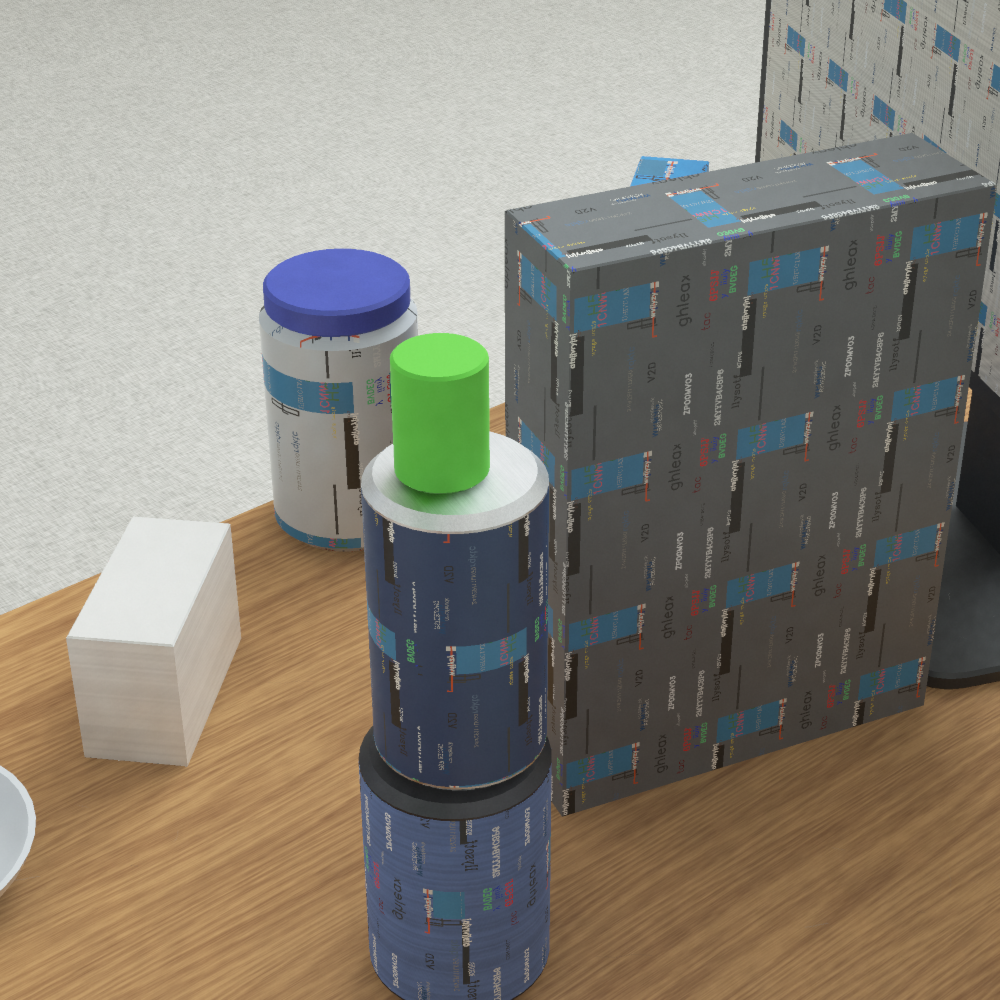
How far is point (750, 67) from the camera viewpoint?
3.533 m

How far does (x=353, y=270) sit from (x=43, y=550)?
1313 millimetres

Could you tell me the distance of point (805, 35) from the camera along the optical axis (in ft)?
3.753

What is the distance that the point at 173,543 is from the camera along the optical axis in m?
0.940

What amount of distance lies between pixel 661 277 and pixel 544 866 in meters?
0.233

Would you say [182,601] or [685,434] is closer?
[685,434]

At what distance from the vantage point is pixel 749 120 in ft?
10.894

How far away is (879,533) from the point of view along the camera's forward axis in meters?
0.872

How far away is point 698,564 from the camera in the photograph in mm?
835

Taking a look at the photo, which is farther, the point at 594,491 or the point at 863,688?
the point at 863,688

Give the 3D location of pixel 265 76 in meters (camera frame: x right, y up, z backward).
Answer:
(-0.419, 0.756, -3.508)

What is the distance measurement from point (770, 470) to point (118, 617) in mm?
301

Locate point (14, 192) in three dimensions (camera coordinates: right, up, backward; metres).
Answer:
(-0.763, 0.483, -3.085)

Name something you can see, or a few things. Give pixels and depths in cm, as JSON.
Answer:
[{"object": "box", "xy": [742, 449], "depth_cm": 81.3}, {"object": "can", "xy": [456, 881], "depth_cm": 73.9}]

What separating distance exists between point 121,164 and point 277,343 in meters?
2.284

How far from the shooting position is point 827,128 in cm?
113.5

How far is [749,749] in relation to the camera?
0.908 m
